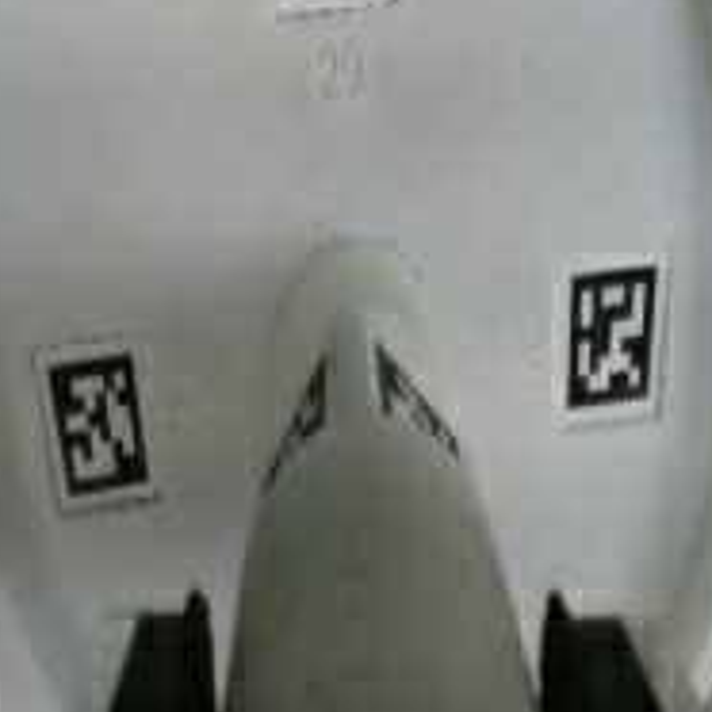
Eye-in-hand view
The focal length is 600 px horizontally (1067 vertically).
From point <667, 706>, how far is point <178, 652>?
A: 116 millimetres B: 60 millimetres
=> B
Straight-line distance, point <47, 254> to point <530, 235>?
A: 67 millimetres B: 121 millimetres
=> B
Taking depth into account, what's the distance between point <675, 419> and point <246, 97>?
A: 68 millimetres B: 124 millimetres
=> B
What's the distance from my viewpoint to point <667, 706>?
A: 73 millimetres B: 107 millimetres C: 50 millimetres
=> A
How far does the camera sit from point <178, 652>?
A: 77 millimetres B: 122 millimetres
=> A
